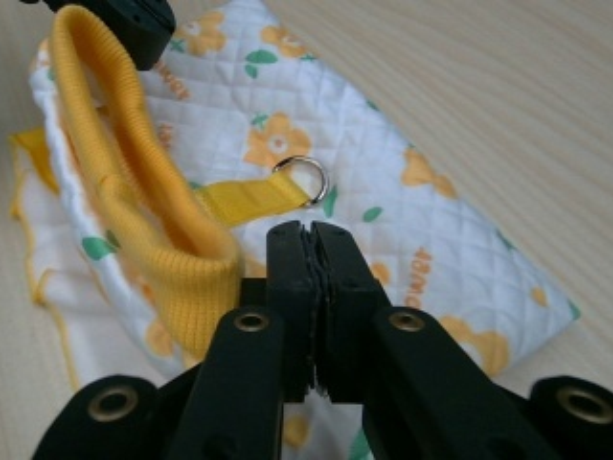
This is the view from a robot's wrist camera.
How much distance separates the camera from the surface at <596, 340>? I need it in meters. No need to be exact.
0.17
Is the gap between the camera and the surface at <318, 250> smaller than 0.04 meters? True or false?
False
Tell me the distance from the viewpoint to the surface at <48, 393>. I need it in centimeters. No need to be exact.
16
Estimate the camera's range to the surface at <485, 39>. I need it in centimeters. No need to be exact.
25
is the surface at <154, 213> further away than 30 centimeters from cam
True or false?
False
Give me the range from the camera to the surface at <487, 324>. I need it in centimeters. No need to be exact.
14
